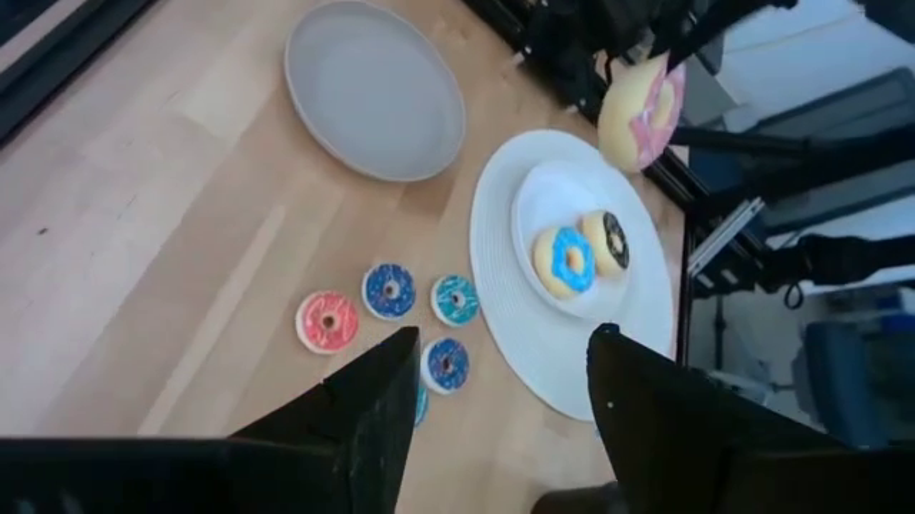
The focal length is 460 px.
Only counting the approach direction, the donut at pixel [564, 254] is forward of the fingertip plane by 38.8 centimeters.
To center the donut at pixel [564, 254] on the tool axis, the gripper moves 10.1 centimeters to the right and 11.1 centimeters down.
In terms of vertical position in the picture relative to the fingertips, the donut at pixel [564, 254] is further up.
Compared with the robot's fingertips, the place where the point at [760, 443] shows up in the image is lower.
